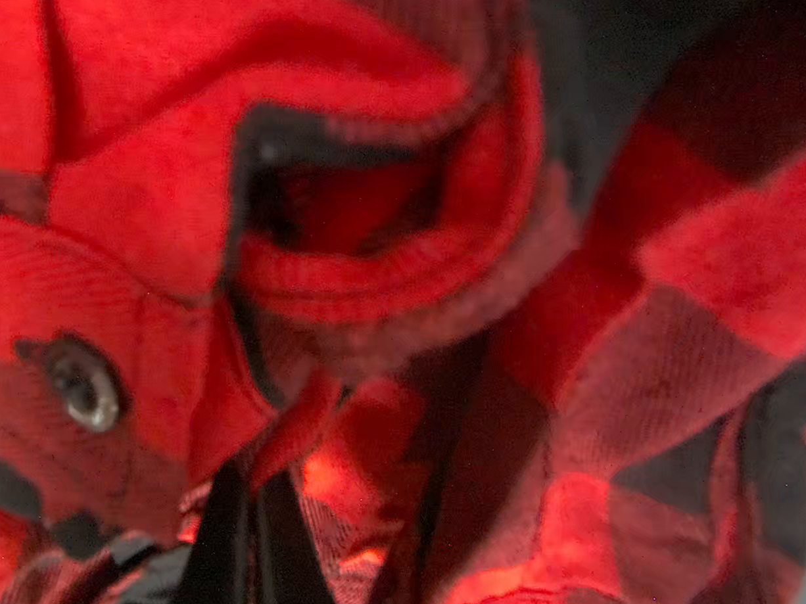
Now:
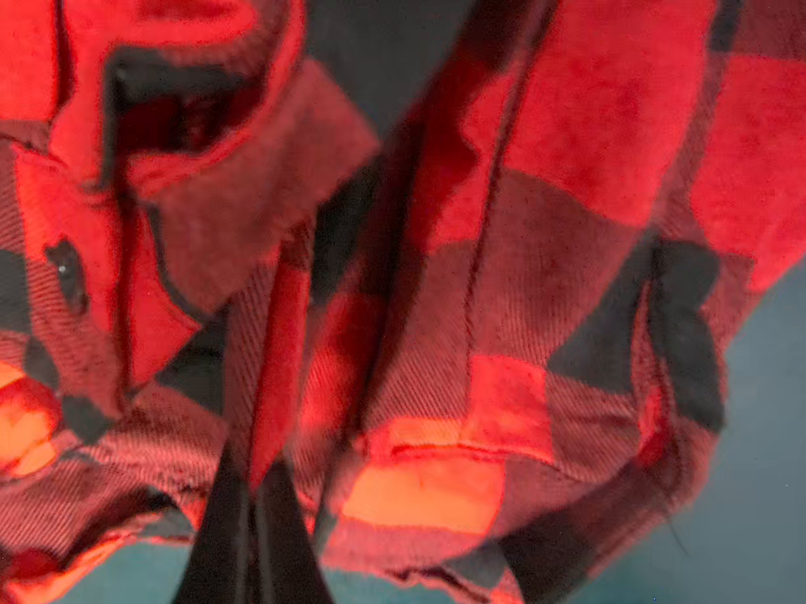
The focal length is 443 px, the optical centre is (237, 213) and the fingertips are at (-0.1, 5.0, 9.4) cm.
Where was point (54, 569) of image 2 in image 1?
out of view
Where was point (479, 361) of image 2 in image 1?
[552, 492]
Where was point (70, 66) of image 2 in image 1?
[75, 91]
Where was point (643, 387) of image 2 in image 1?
[721, 507]
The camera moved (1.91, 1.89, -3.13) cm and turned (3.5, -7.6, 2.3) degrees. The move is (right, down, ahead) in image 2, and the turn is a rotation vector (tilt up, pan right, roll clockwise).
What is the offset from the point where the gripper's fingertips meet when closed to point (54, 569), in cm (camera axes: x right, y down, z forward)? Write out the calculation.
Same point in image 1: out of view, so can't triangulate
Estimated depth ≈ 13.3 cm
Right of the camera ≈ -5.5 cm
Down from the camera ≈ 10.0 cm
Offset = (right, down, depth) - fingertips = (-5.5, 10.0, 13.3) - (-0.1, 5.0, 9.4) = (-5.4, 5.0, 3.9) cm
Is that point where the fingertips would close? no
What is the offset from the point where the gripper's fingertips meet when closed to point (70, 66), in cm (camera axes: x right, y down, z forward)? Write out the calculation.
Same point in image 1: (75, 91)
Lens distortion: small
Without the rotation = (75, 91) rotated by (-3.5, 7.6, -2.3) degrees = (137, 129)
Parallax in x = 137 - 70 = 67 px
Pixels from centre = 137 - 237 = -100 px
Depth = (focal length × move right - pixels from centre × move ahead) / parallax = (443 × 1.91 - (-100) × (-3.13)) / 67 = (846.13 - 313) / 67 = 533.13 / 67 = 8.0 cm
Right of the camera = (x - centre x) × depth / focal length = (70 - 237) × 8.0 / 443 = -3.0 cm
Down from the camera = (y - centre y) × depth / focal length = (66 - 213) × 8.0 / 443 = -2.7 cm
Offset = (right, down, depth) - fingertips = (-3.0, -2.7, 8.0) - (-0.1, 5.0, 9.4) = (-2.9, -7.7, -1.4) cm
Is that point where the fingertips would close? no
